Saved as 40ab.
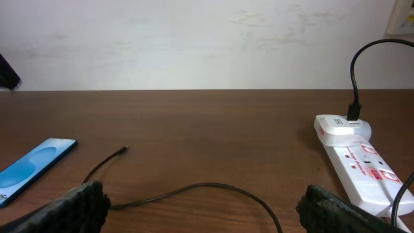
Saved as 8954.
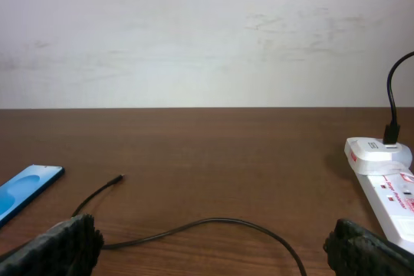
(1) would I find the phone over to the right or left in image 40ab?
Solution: left
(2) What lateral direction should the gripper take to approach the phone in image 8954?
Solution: left
